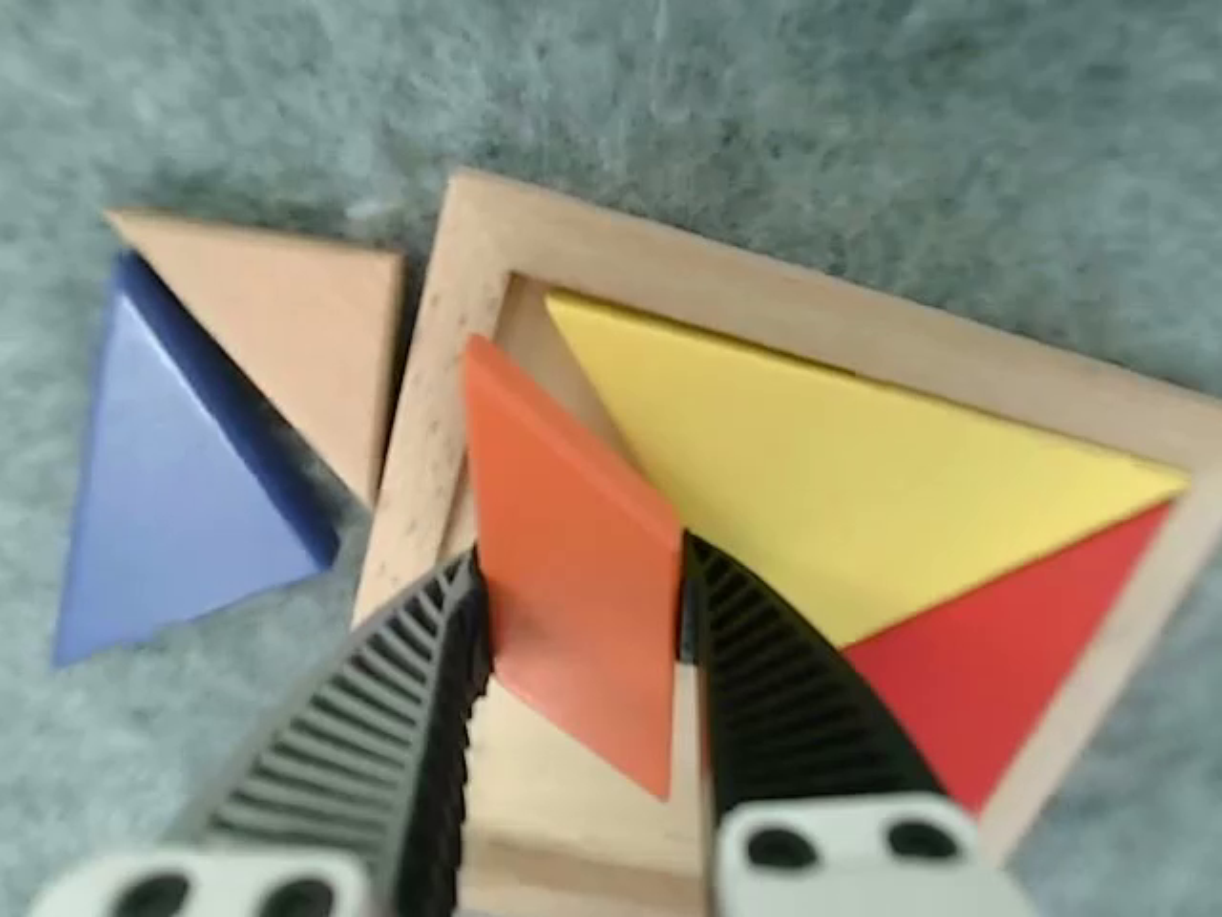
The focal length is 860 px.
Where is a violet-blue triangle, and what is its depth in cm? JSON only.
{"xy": [163, 497], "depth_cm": 11.4}
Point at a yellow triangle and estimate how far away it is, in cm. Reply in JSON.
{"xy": [821, 480], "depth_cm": 11.9}
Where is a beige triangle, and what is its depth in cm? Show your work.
Location: (289, 325)
Opposite edges: (237, 361), (361, 248)
Apparent size = sqrt((361 - 237)^2 + (361 - 248)^2) = 168 px
Real size ≈ 2.2 cm
Depth = focal length * real size / apparent size = 860 * 2.2 / 168 = 11.3 cm
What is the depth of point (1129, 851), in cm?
15.1
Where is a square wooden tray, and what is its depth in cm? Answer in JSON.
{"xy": [764, 287], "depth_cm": 10.6}
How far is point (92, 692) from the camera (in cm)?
13.4
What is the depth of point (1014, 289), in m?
0.112
